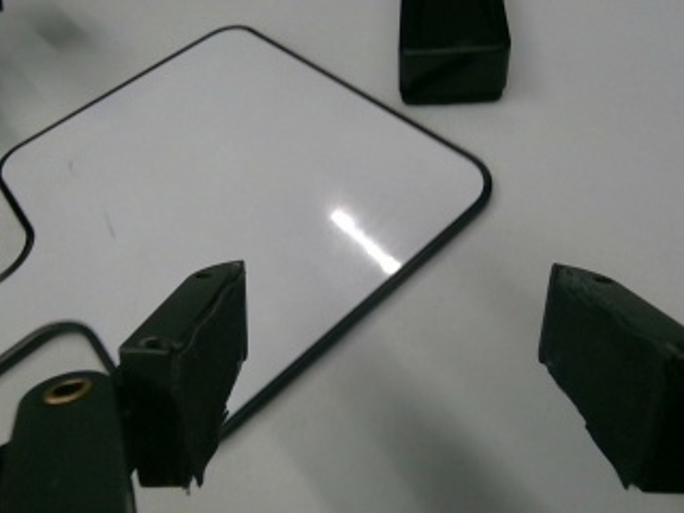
straight-line distance the board seen at (216, 201) to the block seen at (452, 50) (millimetres) = 123
shallower of the spot at pixel (372, 456) and the board seen at (216, 201) = spot at pixel (372, 456)
camera range to the block seen at (452, 50) (millimetres) = 203
